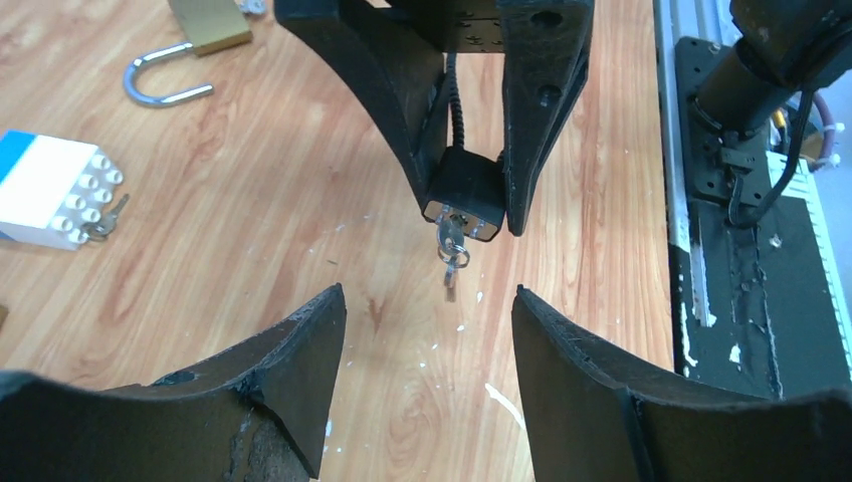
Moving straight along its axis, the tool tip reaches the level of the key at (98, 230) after 4.2 inches.
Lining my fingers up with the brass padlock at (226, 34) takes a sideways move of 7.0 inches to the left.
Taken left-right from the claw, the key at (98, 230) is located 8.8 inches to the left.
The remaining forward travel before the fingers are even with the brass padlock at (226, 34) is 11.5 inches.
